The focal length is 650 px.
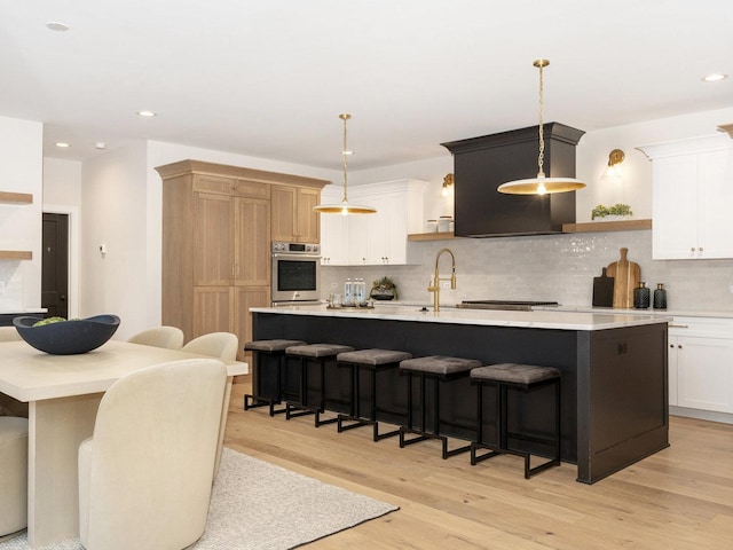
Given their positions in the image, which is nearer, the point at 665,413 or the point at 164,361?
the point at 164,361

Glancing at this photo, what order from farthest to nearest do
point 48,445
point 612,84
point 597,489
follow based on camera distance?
point 612,84 > point 597,489 > point 48,445

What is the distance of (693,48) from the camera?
4.23m

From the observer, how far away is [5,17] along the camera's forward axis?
3723 millimetres

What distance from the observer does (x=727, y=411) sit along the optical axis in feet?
16.6

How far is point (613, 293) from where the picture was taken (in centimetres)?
623

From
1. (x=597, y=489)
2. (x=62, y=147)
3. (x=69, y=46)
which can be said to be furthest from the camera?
(x=62, y=147)

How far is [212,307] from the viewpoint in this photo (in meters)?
6.86

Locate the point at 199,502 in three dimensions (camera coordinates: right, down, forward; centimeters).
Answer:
(-67, 91, 261)

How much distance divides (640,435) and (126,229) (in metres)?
5.62

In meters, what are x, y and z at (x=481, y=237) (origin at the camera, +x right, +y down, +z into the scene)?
(1.27, -0.41, 7.21)

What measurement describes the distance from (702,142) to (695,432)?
7.73ft

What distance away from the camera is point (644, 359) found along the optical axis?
4.11 meters

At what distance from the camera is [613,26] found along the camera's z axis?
3883 mm

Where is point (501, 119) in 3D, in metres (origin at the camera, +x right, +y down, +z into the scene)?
(1.24, -1.43, 6.02)

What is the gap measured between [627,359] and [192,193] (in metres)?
4.56

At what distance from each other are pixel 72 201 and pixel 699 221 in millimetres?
6928

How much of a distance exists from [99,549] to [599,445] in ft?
8.63

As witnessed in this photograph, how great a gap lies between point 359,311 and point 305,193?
3254 millimetres

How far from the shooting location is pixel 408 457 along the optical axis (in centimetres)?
411

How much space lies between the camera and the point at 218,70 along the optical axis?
4.66 metres

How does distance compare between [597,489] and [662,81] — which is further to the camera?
[662,81]
